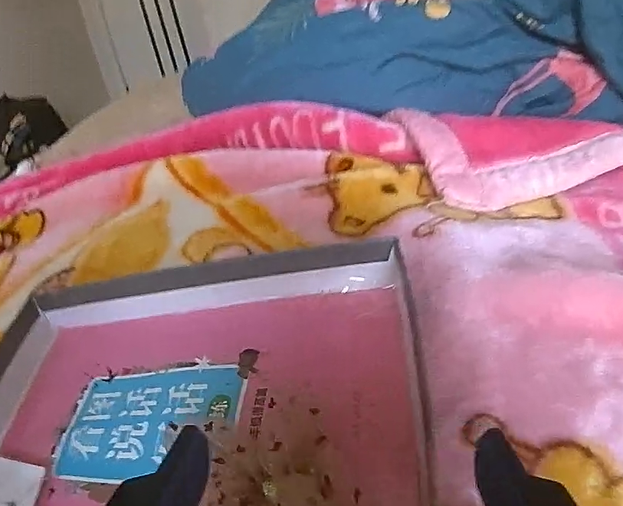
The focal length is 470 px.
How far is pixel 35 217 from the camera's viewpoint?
1.838 ft

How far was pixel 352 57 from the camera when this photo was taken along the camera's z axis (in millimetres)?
483

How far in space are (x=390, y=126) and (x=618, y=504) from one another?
38.6 cm

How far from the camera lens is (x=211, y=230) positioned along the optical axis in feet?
1.430

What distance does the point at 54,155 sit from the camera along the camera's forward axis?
989 millimetres

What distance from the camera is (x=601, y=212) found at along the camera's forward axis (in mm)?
339

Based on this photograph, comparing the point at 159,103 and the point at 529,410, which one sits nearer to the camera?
the point at 529,410

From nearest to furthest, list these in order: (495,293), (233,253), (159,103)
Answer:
(495,293) → (233,253) → (159,103)

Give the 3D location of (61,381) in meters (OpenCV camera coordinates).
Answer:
(-0.189, 0.090, 0.307)

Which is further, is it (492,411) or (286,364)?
(286,364)

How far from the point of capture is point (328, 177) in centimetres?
42.8

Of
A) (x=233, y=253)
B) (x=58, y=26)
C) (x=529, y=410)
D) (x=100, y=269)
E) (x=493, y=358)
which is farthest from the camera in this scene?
(x=58, y=26)

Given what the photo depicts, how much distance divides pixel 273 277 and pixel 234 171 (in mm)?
207

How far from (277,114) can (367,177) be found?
144mm

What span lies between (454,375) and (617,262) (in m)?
0.155

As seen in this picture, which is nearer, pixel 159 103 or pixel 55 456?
pixel 55 456

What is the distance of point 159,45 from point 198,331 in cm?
324.0

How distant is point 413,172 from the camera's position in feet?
1.363

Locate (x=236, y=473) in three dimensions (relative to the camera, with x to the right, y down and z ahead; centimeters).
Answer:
(-3.5, 9.6, 19.0)

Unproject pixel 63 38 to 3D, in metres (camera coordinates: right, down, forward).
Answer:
(-1.637, -1.466, 2.571)

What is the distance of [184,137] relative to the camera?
0.579m

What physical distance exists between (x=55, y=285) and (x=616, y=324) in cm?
47.7

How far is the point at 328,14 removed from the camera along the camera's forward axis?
1.697 feet
